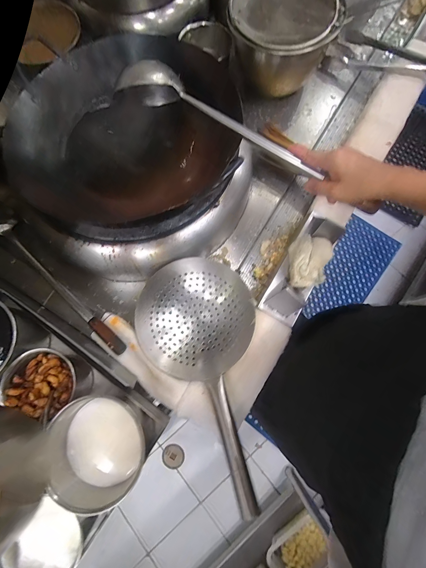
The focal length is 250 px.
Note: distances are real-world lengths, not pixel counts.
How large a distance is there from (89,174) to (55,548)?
663mm

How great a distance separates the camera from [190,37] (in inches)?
26.57

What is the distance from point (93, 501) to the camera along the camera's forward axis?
1.204 feet

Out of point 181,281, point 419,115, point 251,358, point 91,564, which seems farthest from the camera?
point 419,115

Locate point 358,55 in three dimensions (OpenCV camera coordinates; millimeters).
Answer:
(407, -637, 728)

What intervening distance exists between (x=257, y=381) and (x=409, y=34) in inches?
42.41

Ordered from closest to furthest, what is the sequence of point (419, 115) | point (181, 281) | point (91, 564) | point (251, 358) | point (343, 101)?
point (251, 358)
point (181, 281)
point (343, 101)
point (91, 564)
point (419, 115)

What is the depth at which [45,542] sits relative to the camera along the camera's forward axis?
1.226ft

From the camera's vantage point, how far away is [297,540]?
89.8cm

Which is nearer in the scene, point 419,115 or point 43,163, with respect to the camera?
point 43,163

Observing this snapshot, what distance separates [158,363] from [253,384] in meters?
0.186

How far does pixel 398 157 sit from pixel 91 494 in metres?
2.204

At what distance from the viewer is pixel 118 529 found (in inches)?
42.39

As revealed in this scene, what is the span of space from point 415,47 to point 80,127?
880mm

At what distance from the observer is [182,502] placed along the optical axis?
43.53 inches

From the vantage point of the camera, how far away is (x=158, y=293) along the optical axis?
536 mm

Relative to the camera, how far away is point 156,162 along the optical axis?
1.730 ft

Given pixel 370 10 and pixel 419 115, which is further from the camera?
pixel 419 115

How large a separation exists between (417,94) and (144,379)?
3.067ft

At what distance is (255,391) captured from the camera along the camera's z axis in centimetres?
46.8

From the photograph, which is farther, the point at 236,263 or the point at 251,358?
the point at 236,263

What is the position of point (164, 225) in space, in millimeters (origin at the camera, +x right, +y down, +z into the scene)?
(-93, -111, 484)

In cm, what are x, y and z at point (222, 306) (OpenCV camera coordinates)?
(2.0, 4.9, 54.3)
